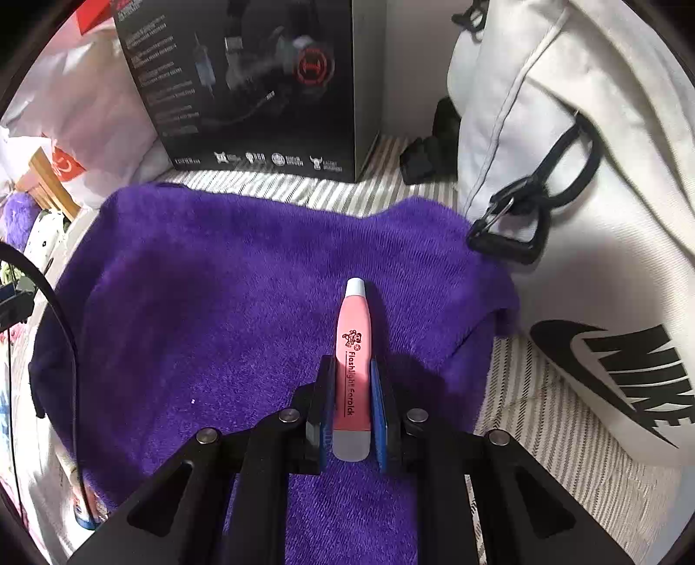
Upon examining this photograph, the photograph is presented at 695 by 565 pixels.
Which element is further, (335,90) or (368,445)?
(335,90)

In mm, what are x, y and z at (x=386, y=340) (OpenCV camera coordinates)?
(17, 23, 136)

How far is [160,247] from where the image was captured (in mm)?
174

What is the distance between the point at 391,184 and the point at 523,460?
0.204 metres

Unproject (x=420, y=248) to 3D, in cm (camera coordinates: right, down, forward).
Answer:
(3.3, -2.3, 12.8)

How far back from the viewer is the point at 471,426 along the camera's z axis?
9.3 centimetres

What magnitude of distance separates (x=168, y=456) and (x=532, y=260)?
0.213m

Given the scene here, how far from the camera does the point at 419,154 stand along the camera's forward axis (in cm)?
19.3

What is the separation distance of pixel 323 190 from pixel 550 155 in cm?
16.8

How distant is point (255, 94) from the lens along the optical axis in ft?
0.457

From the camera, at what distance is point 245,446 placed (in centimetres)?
6.8

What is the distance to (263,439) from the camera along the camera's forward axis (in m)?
0.066

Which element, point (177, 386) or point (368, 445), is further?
point (177, 386)

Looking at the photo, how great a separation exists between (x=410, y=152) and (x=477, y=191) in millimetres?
118

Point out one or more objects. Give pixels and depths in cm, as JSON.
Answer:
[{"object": "pink pen light", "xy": [353, 370], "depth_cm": 11.7}, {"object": "purple towel", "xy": [217, 304], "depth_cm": 15.1}]

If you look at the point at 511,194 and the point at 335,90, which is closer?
the point at 511,194

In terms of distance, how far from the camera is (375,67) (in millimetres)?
148

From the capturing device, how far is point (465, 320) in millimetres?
113
